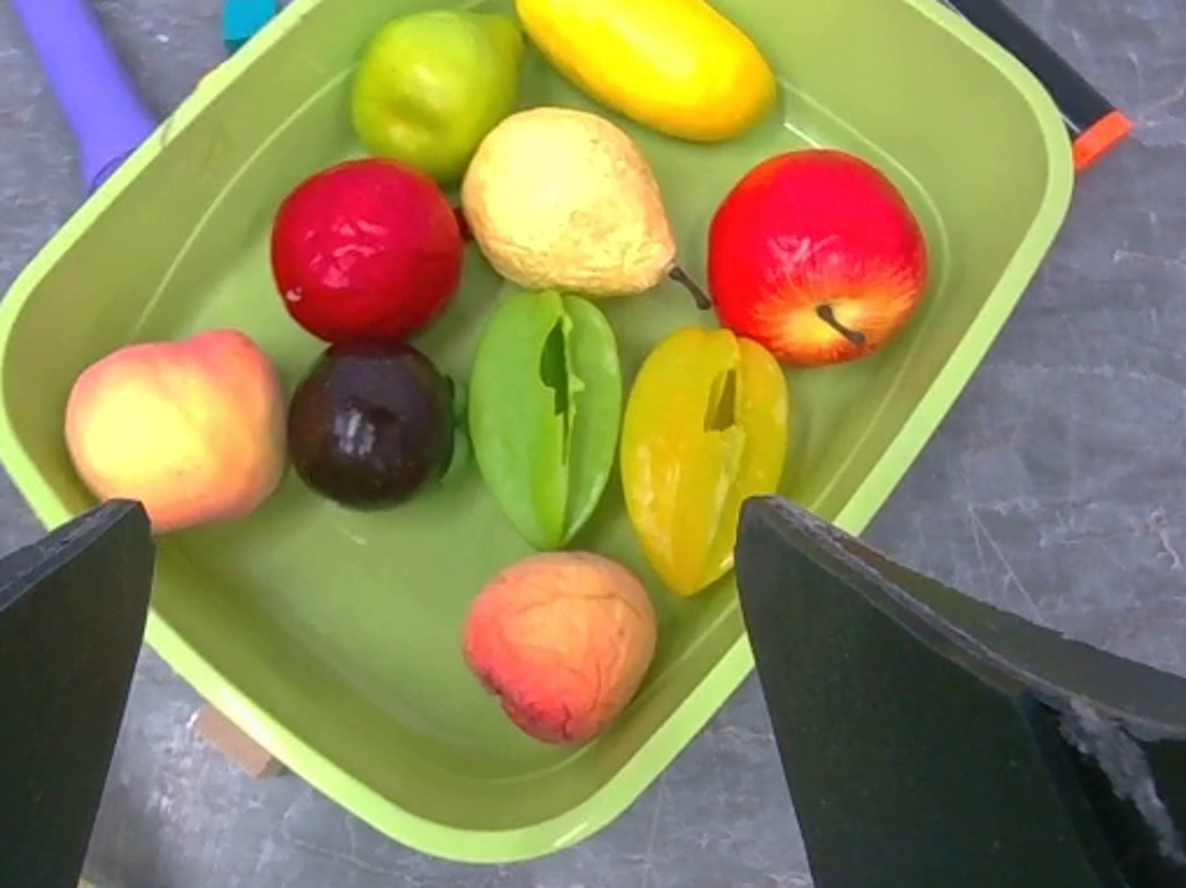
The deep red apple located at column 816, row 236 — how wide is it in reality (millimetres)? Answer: 78mm.
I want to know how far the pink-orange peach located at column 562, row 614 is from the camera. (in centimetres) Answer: 32.2cm.
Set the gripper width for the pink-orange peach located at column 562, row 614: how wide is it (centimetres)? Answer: 5.9cm.
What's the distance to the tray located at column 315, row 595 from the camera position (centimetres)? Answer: 38.9cm.
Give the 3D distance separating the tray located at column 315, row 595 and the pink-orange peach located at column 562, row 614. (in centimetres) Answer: 11.1cm.
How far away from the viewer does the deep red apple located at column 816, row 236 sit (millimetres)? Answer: 351mm.
